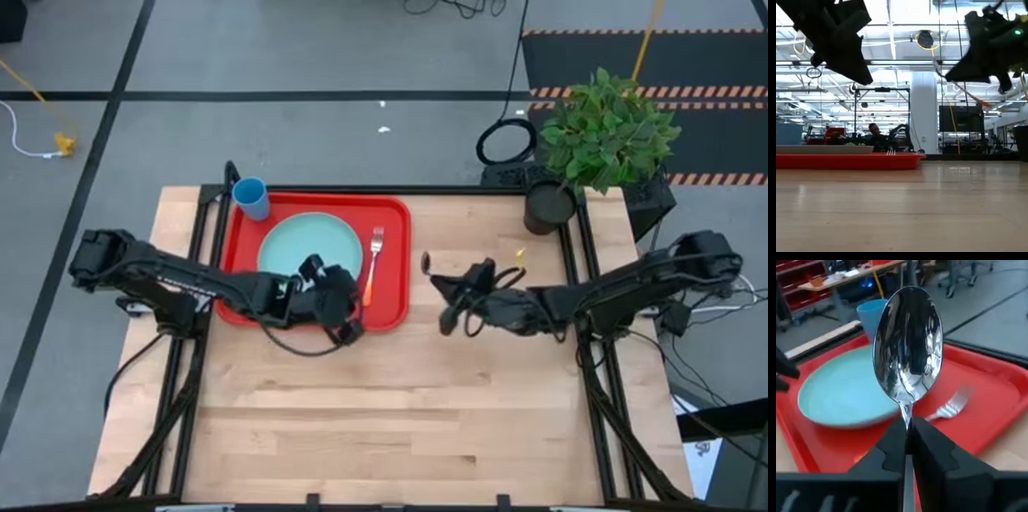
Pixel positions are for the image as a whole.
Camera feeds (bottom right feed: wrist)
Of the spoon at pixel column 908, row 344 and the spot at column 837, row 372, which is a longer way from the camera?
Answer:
The spot at column 837, row 372, it's more distant.
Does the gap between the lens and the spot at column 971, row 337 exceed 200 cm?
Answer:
yes
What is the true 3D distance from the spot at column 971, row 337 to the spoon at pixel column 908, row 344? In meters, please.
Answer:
That's roughly 2.485 m.
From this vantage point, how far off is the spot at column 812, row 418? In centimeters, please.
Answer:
About 32.9 cm from the camera.
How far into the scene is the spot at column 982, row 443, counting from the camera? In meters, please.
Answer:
Estimated at 0.265 m.
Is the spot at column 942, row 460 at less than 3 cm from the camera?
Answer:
no
